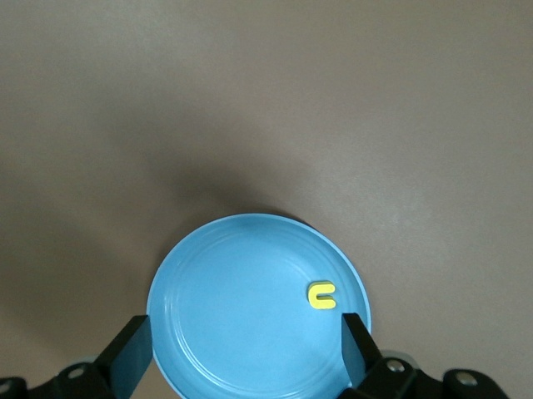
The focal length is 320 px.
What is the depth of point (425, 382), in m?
0.102
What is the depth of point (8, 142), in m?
0.308
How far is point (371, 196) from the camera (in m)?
0.289
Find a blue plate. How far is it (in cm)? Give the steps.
Pixel: (239, 332)
Opposite edges: (147, 306), (368, 306)
Apparent size = 368 - 147 = 221 px
True size ≈ 19.3 cm
Distance = focal length * true size / apparent size = 320 * 19.3 / 221 = 27.9 cm
